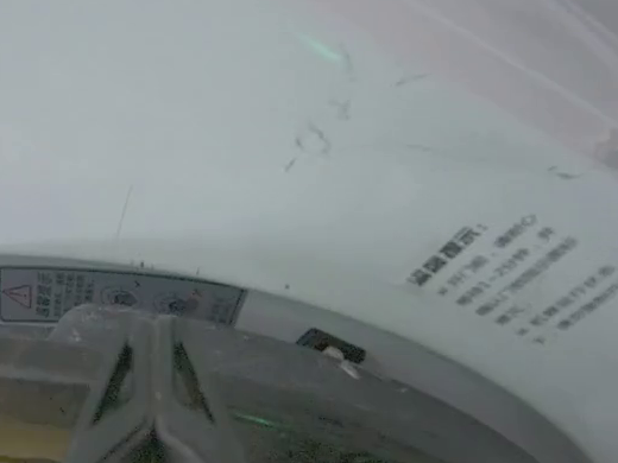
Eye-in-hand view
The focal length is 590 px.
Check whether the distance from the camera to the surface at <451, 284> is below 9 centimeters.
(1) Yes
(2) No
2
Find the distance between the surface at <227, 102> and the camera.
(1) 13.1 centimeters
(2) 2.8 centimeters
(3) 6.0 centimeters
1
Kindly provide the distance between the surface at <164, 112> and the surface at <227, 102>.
1.4 centimeters
